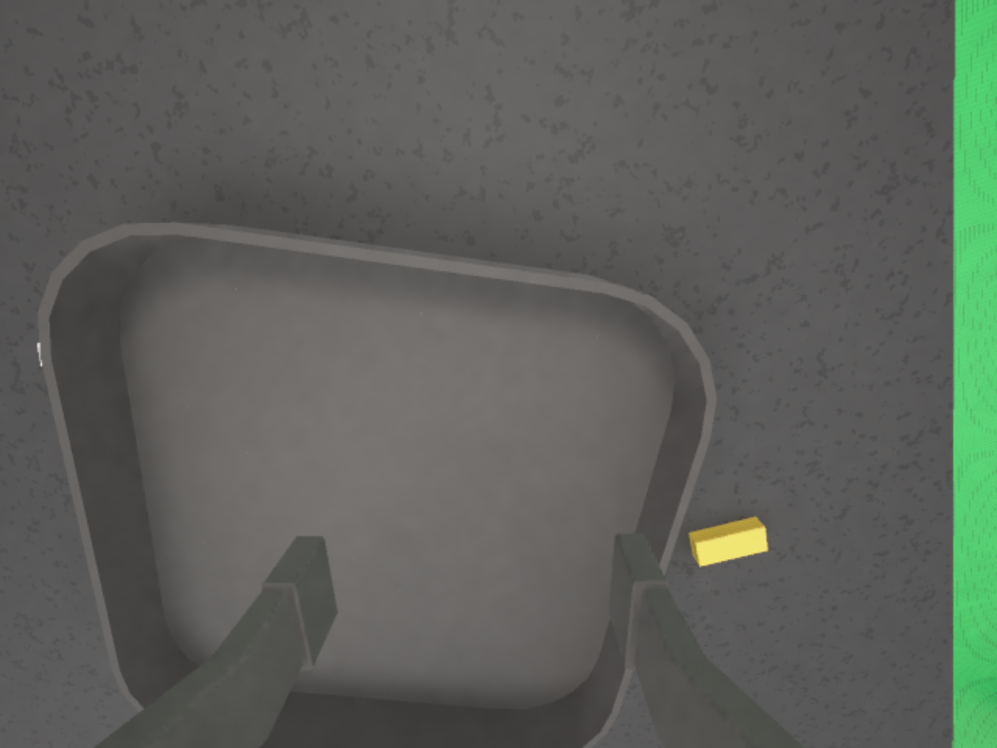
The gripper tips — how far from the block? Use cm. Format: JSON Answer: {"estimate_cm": 19.8}
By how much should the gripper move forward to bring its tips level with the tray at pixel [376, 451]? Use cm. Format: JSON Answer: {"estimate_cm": 11.6}
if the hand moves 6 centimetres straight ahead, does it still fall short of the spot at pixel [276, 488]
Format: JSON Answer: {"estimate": true}
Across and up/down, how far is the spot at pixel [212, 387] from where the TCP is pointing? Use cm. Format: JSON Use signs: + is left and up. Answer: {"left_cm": 14.1, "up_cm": 0.9}
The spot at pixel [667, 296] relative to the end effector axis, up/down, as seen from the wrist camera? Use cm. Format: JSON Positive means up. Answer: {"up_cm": 5.4}
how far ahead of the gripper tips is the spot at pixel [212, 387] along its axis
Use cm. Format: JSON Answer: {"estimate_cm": 11.4}
